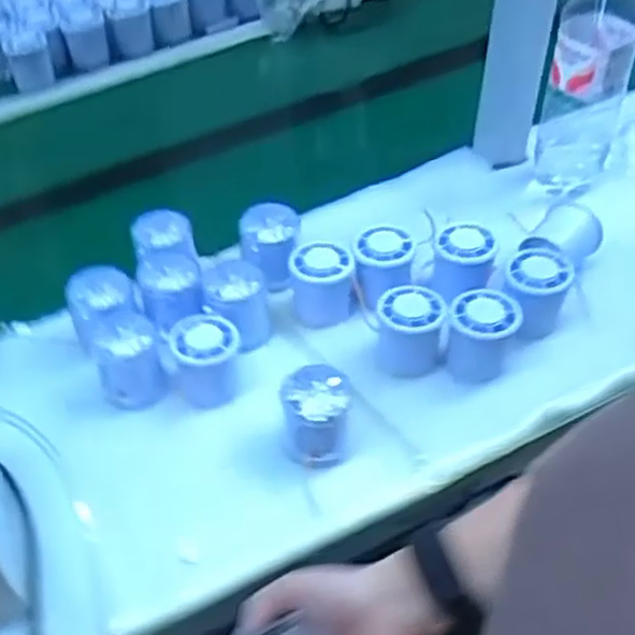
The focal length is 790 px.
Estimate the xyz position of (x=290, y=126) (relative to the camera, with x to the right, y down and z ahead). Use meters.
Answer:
(-0.036, -0.230, 1.041)

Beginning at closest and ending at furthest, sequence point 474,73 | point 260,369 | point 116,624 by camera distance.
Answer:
1. point 116,624
2. point 260,369
3. point 474,73

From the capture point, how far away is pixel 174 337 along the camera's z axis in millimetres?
656

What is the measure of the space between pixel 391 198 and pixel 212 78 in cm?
42.2

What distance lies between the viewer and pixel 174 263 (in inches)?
28.00

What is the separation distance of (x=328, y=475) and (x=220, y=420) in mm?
105

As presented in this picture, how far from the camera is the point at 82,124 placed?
1108mm

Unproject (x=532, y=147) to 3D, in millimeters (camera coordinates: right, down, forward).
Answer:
(224, -171, 893)

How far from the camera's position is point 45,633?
0.505 m

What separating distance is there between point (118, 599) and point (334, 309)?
331 mm

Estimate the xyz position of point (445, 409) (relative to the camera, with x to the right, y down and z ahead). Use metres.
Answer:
(0.108, 0.081, 0.679)

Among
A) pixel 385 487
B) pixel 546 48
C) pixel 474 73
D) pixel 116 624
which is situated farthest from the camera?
pixel 474 73

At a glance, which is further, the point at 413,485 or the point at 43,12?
the point at 43,12

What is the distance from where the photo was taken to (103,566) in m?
0.542

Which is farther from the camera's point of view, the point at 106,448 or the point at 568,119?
the point at 568,119

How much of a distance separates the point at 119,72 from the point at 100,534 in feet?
2.453

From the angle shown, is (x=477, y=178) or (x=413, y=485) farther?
(x=477, y=178)

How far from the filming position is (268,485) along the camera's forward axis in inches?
23.69

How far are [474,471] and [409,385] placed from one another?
0.315 feet

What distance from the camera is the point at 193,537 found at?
1.853 feet

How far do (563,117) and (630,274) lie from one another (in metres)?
0.176

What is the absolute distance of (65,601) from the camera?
52.1 cm

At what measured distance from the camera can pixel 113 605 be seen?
526mm
